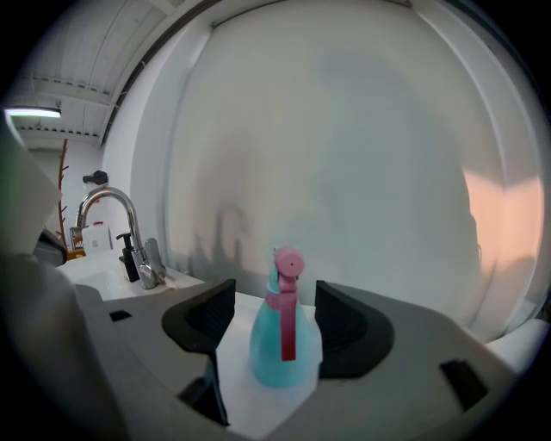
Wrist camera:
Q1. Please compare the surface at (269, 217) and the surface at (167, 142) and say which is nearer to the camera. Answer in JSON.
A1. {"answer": "surface at (269, 217)"}

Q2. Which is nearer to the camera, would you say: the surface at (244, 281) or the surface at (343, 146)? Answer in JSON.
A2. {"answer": "surface at (343, 146)"}

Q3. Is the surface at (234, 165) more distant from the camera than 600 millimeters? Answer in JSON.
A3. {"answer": false}

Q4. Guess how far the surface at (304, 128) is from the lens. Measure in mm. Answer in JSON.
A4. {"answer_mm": 294}

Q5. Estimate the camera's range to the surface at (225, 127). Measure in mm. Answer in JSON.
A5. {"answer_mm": 357}

